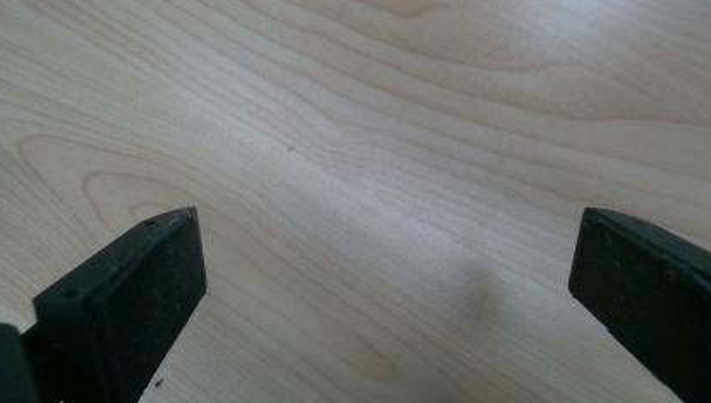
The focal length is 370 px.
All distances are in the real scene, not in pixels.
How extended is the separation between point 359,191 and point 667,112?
0.120 metres

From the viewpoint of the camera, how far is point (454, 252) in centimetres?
12.5

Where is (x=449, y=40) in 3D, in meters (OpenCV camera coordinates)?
(0.037, -0.064, 0.147)

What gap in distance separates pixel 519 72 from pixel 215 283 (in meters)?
0.135

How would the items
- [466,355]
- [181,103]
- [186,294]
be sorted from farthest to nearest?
[181,103]
[466,355]
[186,294]

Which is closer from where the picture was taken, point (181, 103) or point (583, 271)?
point (583, 271)

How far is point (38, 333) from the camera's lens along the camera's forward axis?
2.19 inches

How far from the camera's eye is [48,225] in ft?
0.419

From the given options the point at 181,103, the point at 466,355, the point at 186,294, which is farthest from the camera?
the point at 181,103

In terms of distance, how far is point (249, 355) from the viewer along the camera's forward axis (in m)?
0.117

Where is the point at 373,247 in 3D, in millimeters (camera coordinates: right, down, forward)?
(6, 16, 126)

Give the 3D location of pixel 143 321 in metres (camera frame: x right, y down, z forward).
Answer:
(-0.039, 0.022, 0.068)

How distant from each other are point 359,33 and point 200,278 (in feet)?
0.362

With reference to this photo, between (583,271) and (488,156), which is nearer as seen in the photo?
(583,271)

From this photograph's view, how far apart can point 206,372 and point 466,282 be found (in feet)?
0.286

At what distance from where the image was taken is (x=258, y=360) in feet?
0.382

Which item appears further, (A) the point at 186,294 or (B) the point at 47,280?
(B) the point at 47,280

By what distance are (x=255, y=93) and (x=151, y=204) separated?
0.179 feet

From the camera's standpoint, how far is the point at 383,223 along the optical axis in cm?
12.8

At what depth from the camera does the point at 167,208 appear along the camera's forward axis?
12.9cm

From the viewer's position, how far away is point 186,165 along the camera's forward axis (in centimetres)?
13.3

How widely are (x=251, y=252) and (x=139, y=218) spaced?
41mm

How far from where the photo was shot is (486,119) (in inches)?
5.44
